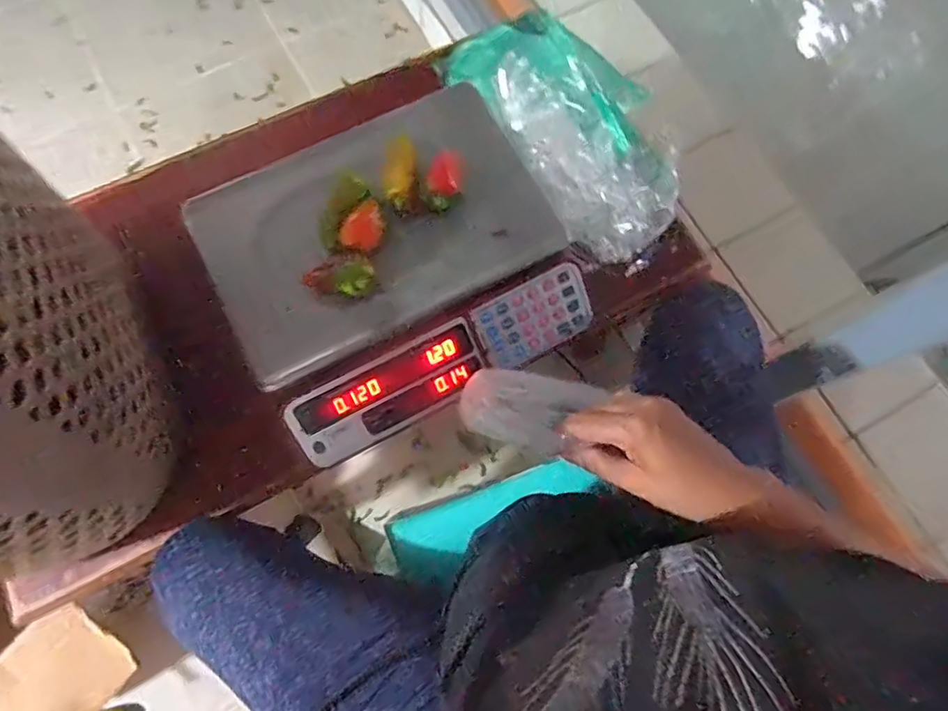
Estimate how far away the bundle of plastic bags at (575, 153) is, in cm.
65.9
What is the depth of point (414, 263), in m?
0.51
